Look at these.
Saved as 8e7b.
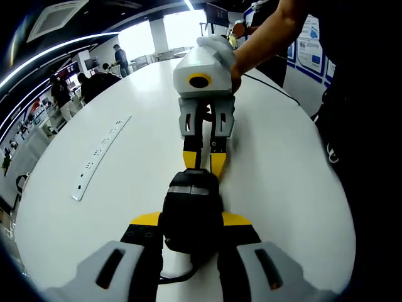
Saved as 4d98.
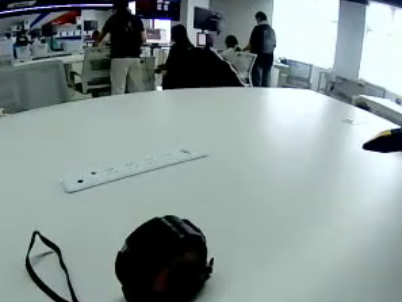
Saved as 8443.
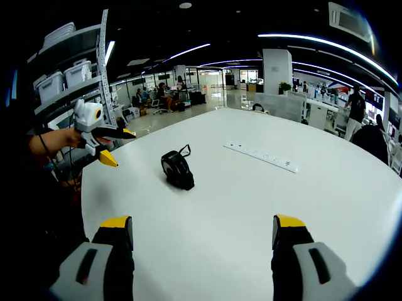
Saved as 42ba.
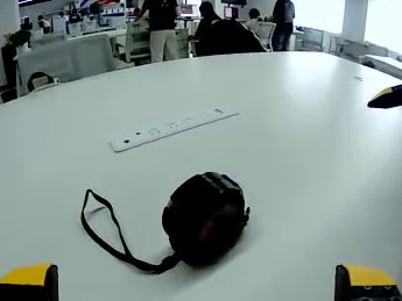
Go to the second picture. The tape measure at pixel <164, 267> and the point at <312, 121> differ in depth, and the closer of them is the tape measure at pixel <164, 267>.
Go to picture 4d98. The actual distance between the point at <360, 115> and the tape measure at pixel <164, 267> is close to 158 cm.
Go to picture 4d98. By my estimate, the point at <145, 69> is 298 cm from the camera.
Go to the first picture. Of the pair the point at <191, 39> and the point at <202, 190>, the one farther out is the point at <191, 39>.
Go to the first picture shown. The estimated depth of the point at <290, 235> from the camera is 12 cm.
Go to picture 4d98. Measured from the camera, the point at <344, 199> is 50 cm away.
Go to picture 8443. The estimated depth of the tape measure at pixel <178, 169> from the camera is 32 cm.
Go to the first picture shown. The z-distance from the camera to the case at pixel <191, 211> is 9 cm.
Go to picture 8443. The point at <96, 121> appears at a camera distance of 25 cm.
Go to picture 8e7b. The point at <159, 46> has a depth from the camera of 381 cm.
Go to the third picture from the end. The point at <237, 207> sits 43 cm from the camera.
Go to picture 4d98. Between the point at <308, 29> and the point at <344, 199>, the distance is 583 cm.
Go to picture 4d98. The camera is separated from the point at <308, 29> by 528 cm.
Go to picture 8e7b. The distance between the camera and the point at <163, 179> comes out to 21 cm.
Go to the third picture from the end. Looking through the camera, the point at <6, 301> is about 21 cm away.
